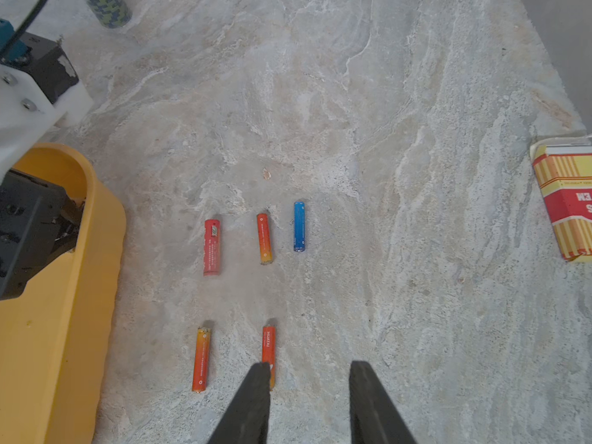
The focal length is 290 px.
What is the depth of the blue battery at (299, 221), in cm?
25.5
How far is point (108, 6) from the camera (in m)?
0.344
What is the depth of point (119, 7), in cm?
35.5
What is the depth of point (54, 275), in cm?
26.0
